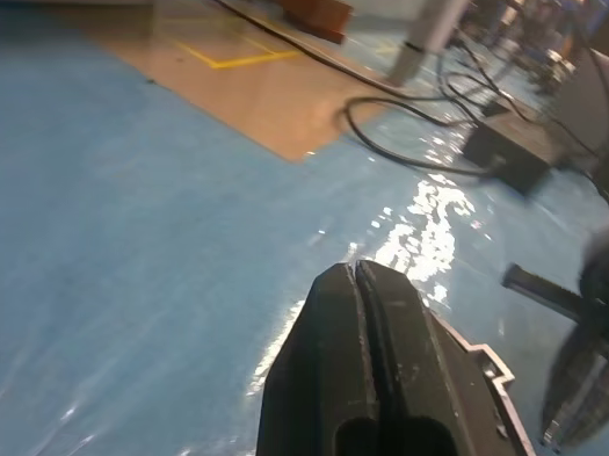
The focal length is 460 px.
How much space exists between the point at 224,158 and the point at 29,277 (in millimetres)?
167

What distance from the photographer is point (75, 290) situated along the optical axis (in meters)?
0.195

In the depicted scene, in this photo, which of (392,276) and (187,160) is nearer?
(392,276)

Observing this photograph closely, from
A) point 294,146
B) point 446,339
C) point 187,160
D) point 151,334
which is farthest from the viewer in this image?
point 294,146

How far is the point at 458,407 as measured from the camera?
5.9cm

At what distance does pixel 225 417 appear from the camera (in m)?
0.175

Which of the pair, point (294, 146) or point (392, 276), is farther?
point (294, 146)

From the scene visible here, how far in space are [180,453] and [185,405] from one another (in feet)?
0.061

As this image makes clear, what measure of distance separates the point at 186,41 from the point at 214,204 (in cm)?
30.3

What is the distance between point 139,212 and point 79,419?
12.2cm

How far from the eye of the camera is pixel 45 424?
0.491 ft

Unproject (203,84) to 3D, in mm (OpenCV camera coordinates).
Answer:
(-94, -135, 426)

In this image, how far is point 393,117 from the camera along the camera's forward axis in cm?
55.3

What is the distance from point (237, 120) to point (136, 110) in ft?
0.278

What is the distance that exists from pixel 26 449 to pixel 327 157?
30.7 centimetres

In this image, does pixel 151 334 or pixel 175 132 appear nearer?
pixel 151 334

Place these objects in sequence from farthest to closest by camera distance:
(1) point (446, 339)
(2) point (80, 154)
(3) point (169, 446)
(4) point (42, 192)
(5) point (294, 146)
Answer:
(5) point (294, 146) > (2) point (80, 154) > (4) point (42, 192) > (3) point (169, 446) > (1) point (446, 339)

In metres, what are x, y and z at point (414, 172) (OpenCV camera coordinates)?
(0.107, -0.054, 0.442)

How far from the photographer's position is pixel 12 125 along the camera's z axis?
27.3cm

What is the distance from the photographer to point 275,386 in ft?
0.220

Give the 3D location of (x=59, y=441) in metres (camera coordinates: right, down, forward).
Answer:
(-0.081, 0.071, 0.147)

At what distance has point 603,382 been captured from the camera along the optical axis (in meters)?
0.192

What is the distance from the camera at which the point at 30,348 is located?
0.551 feet
